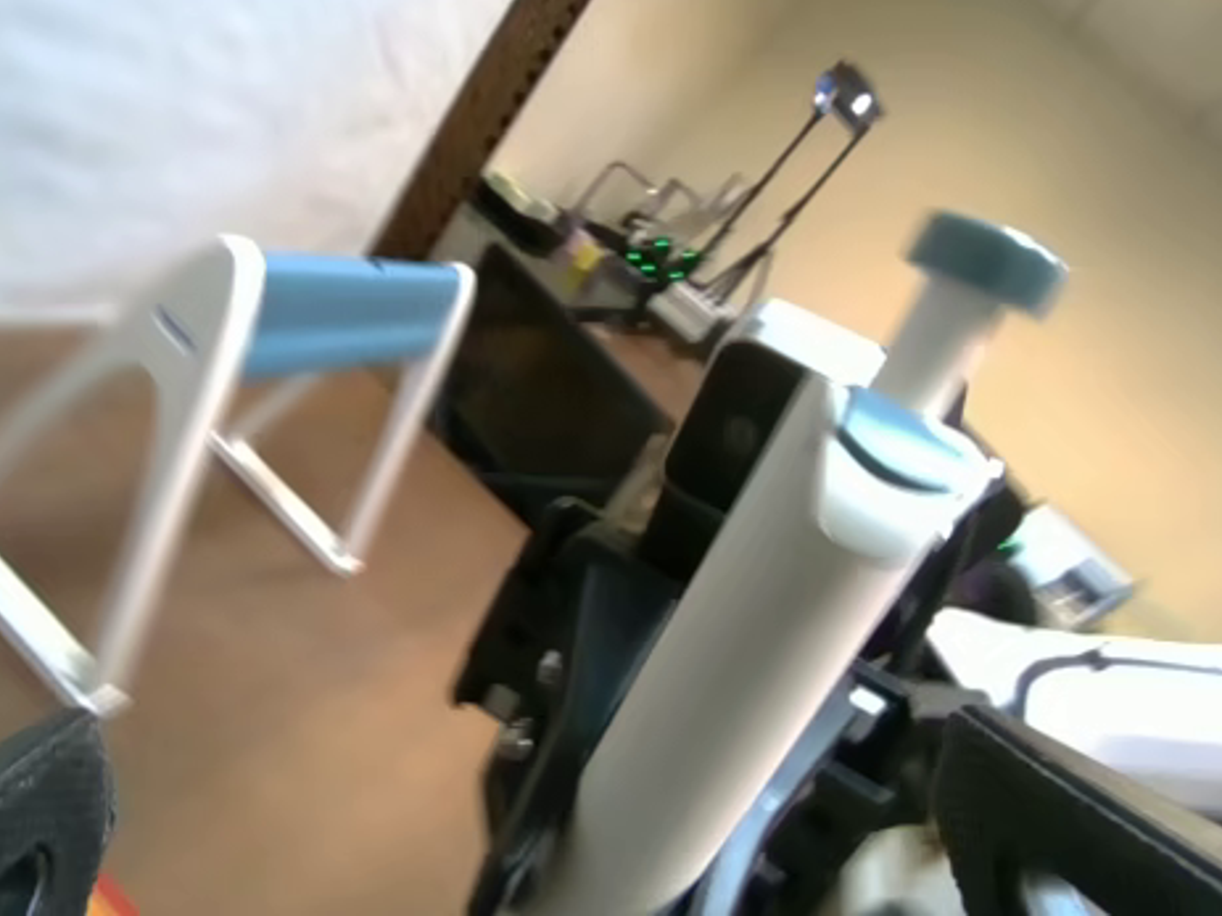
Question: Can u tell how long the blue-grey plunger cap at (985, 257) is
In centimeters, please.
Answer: 1.9 centimeters

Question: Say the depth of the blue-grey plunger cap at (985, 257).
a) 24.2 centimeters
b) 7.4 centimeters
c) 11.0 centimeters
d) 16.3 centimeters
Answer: c

